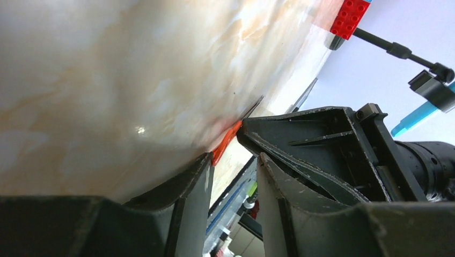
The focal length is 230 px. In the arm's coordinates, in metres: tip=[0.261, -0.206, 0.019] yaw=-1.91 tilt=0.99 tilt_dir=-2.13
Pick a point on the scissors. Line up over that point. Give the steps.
Scissors: pixel (218, 151)
Going straight down, the gripper lands at: (213, 147)
Error right in the picture ≈ 0.002 m
Error up in the picture ≈ -0.008 m
Picture right, in the arm's axes = (cos(yaw), sin(yaw)) = (cos(-1.91), sin(-1.91)) = (-0.333, -0.943)
Picture up, in the arm's axes = (-sin(yaw), cos(yaw)) = (0.943, -0.333)
Move = error right * picture right + error up * picture up = 0.002 * (-0.333, -0.943) + (-0.008) * (0.943, -0.333) = (-0.008, 0.001) m
Target = tip + move = (0.261, -0.206) + (-0.008, 0.001) = (0.253, -0.205) m
Distance to move = sqrt((-0.008)^2 + 0.001^2) = 0.008 m
Lined up to begin with (within 0.02 m)? 0.008 < 0.02, so yes
